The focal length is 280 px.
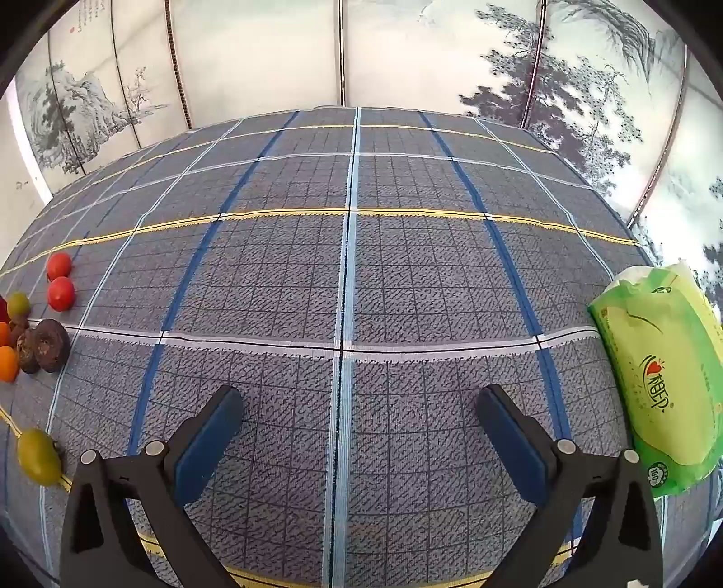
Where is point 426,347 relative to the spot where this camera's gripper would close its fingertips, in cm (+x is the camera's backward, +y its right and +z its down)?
(-0.3, 3.1, -1.8)

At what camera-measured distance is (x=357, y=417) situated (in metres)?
0.112

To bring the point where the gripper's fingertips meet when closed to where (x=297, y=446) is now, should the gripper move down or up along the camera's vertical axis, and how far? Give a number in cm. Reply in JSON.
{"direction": "down", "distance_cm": 2.1}

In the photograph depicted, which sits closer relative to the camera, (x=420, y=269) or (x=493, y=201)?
(x=420, y=269)

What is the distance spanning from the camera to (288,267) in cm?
16.3

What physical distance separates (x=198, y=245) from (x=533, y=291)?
236mm

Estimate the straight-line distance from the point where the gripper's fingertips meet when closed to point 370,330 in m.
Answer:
0.027

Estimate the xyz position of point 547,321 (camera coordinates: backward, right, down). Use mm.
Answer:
(-140, 113, 8)

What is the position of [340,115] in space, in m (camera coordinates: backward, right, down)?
(-0.358, -0.031, -0.301)

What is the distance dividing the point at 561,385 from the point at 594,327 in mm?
60

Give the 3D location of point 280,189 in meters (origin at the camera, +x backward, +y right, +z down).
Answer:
(-0.219, -0.069, -0.103)

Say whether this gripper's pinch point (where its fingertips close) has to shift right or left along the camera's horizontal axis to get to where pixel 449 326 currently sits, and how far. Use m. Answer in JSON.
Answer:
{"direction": "right", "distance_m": 0.045}

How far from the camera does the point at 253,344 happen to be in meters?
0.132

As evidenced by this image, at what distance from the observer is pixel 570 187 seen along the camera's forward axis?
256 mm

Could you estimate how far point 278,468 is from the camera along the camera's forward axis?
0.322 feet

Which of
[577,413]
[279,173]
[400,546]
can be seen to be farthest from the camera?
[279,173]

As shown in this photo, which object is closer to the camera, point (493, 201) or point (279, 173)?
point (493, 201)

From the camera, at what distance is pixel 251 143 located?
0.979 feet

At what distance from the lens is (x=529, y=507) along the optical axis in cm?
8.3

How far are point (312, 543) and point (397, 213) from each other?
20.4 centimetres

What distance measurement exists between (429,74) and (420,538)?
31.93 inches

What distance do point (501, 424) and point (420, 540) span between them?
0.057 meters

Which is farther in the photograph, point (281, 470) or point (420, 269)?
point (420, 269)

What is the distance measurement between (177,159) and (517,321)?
450 millimetres

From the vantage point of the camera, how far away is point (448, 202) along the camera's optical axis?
0.207m

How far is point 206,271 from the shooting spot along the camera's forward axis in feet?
0.533

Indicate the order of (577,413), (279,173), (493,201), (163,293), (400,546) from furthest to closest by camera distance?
1. (279,173)
2. (493,201)
3. (163,293)
4. (577,413)
5. (400,546)
